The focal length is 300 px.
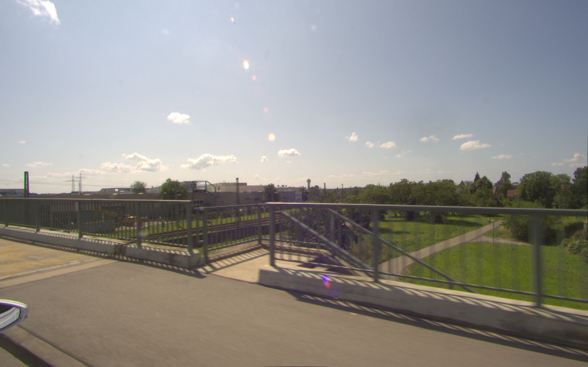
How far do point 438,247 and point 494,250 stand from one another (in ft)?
24.8

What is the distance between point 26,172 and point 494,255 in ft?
220

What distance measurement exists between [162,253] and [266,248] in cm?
1564

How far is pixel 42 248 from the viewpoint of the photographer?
7.21m

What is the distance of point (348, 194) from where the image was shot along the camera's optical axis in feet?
226

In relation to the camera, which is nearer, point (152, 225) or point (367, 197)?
point (152, 225)

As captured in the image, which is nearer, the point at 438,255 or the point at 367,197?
the point at 438,255

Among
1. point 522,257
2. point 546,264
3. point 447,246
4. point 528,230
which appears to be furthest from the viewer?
point 528,230

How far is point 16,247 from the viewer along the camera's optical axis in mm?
7424

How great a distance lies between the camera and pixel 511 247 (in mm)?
46346

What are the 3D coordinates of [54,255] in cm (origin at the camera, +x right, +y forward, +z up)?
(-508, 637, -136)

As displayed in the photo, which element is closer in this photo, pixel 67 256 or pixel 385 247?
pixel 67 256

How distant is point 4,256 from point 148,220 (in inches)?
130

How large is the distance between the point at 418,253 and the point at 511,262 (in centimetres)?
1085

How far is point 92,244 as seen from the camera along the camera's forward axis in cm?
688

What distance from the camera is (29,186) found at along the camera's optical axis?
43501 mm

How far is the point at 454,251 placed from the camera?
43.3 m

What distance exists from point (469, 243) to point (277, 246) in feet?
105

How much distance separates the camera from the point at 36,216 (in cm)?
891

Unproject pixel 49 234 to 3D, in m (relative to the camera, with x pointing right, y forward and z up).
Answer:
(-6.58, 8.08, -1.17)

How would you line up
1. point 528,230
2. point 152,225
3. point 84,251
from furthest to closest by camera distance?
point 528,230 > point 84,251 > point 152,225

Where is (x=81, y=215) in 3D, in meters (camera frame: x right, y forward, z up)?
(-5.30, 7.50, -0.63)

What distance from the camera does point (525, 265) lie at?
1394 inches
